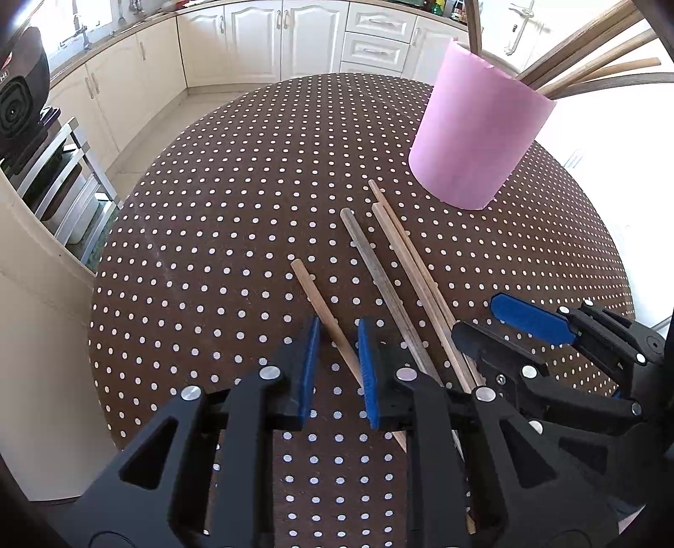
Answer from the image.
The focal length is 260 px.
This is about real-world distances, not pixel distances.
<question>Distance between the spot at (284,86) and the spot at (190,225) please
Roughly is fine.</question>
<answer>~21 cm</answer>
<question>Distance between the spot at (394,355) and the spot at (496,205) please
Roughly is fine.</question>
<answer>~18 cm</answer>
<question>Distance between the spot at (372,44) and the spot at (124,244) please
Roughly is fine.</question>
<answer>~175 cm</answer>
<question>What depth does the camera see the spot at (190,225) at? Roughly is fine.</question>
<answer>Roughly 15 cm.</answer>
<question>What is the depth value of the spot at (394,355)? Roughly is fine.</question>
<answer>9 cm from the camera.</answer>
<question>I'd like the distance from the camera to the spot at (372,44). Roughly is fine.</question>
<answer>Approximately 120 cm.</answer>
